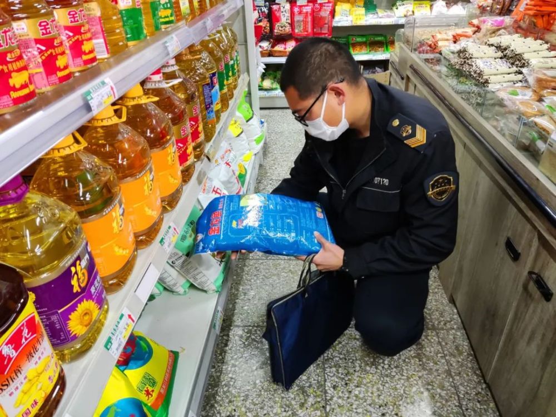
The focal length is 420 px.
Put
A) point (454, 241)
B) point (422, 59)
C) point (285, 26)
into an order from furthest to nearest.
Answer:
point (285, 26) > point (422, 59) > point (454, 241)

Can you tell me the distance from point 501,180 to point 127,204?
1.40 metres

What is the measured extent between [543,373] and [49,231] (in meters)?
1.47

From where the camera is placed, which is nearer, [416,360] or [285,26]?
[416,360]

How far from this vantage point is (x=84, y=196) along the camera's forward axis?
0.89 m

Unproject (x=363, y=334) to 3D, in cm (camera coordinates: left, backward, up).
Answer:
(-37, -178, -54)

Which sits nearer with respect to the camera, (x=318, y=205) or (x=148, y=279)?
(x=148, y=279)

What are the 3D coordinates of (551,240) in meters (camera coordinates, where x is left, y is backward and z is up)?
(-0.84, -1.28, -0.10)

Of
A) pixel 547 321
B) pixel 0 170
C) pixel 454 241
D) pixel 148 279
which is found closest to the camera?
pixel 0 170

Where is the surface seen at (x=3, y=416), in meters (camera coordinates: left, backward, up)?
(0.38, -0.57, -0.29)

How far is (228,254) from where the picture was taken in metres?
2.11

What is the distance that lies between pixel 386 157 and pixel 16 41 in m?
1.17

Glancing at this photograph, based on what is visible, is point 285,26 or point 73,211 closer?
point 73,211

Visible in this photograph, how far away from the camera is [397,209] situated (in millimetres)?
1606

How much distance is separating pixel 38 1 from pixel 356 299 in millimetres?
1513

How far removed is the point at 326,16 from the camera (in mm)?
4656

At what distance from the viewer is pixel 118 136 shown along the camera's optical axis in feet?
3.58

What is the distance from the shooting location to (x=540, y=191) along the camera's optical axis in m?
1.36

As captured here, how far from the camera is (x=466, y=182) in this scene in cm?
201

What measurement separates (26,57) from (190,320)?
4.26 feet

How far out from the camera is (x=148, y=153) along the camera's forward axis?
43.5 inches

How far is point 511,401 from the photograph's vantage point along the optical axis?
60.2 inches

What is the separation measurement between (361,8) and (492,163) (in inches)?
149
